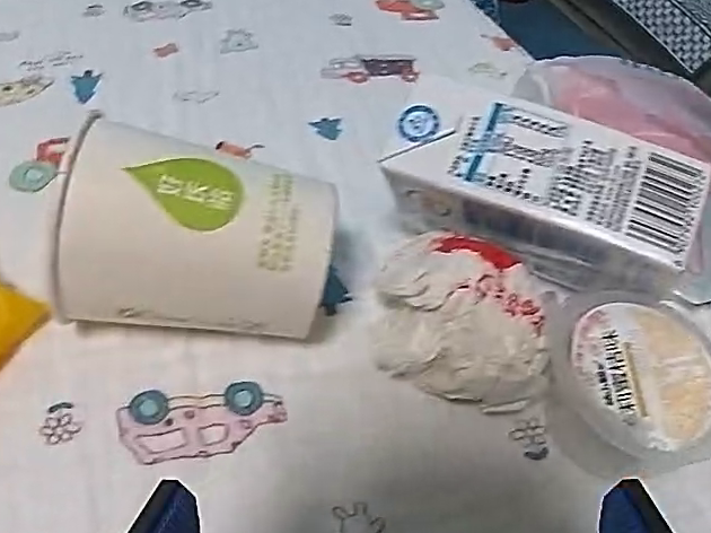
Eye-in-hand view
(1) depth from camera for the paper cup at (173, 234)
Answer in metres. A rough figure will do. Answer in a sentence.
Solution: In this image, the depth of the paper cup at (173, 234) is roughly 0.19 metres.
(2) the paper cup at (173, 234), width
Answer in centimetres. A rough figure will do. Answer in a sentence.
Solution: The true width of the paper cup at (173, 234) is 5 centimetres.
